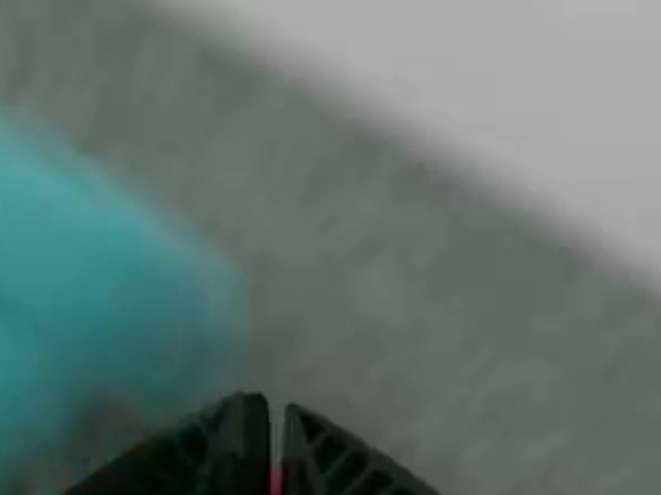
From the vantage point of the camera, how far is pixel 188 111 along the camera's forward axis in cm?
52.2

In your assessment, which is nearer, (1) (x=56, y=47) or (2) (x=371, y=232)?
(1) (x=56, y=47)

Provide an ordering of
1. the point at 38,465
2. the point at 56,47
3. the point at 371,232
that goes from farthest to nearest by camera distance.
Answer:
the point at 371,232, the point at 56,47, the point at 38,465

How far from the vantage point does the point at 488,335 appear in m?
0.558

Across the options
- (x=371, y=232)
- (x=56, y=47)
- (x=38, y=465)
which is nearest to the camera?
(x=38, y=465)

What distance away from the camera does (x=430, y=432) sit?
1.641ft

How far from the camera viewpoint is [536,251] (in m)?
0.618

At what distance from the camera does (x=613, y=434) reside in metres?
0.573

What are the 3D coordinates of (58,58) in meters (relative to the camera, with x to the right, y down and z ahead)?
(-0.135, -0.094, 0.496)

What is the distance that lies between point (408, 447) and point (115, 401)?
15.0 cm

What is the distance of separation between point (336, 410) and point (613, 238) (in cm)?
27.2

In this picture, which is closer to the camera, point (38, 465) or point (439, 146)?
point (38, 465)

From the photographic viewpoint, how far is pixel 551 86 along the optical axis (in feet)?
1.877

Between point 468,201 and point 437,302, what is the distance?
87mm

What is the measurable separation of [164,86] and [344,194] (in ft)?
0.375

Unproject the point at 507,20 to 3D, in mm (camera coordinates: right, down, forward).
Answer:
(98, -125, 547)

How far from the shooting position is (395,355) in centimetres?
51.2

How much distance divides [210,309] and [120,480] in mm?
359

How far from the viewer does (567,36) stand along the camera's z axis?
54.6cm

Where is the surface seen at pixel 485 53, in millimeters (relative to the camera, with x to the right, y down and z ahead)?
(89, -111, 566)

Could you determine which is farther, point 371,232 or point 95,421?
point 371,232

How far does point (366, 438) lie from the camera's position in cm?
47.8

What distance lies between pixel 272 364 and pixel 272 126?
5.76 inches
